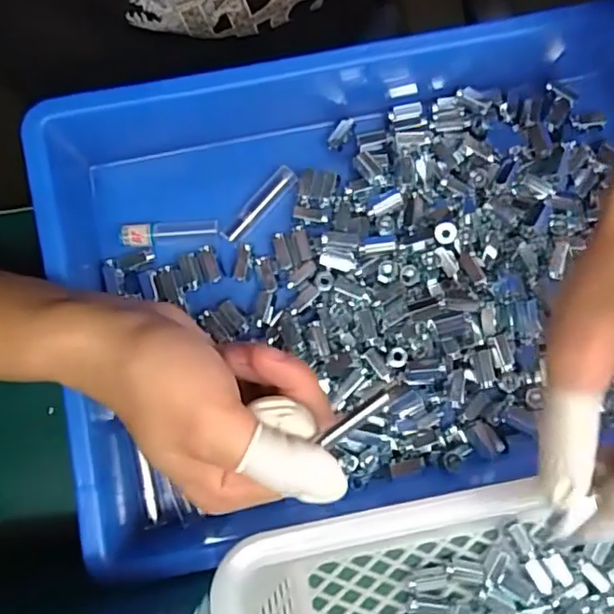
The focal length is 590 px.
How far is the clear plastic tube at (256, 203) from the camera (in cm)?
35.7
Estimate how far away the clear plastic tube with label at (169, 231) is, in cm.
35.2
